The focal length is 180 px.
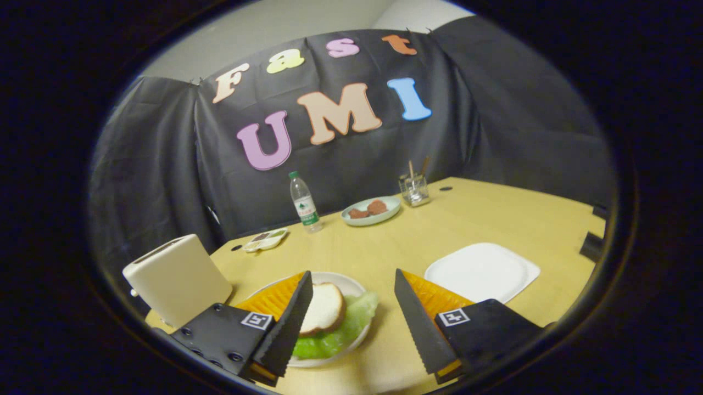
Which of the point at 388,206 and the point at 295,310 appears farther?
the point at 388,206

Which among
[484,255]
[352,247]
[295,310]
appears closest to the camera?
[295,310]

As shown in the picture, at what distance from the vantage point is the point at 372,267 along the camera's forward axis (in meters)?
0.331

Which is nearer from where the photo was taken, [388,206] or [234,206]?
[388,206]

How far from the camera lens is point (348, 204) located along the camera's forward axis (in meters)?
0.919

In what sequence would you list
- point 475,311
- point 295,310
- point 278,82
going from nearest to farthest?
1. point 475,311
2. point 295,310
3. point 278,82

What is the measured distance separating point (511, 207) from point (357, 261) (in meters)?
0.441

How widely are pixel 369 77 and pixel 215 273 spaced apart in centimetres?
114.6

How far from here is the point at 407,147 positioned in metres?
0.856

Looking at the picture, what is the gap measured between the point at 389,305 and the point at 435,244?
18.9 centimetres

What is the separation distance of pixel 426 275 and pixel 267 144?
0.959 m

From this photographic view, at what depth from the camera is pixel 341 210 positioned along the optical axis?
923 millimetres

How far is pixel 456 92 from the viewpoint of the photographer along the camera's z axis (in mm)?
745

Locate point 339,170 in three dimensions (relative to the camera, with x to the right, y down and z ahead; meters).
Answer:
(-0.086, -0.194, 0.876)

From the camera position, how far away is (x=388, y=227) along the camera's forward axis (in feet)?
1.601

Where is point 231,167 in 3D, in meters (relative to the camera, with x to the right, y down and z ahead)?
(-0.718, -0.243, 0.835)

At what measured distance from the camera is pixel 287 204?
2.984 feet

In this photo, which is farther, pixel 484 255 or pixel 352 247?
pixel 352 247

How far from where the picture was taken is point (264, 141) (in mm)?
821

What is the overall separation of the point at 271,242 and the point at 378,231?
0.379 metres

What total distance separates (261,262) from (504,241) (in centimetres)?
62.6

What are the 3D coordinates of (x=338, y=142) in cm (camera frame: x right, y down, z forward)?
(-9.1, -35.0, 84.3)

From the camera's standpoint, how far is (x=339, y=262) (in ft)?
1.261
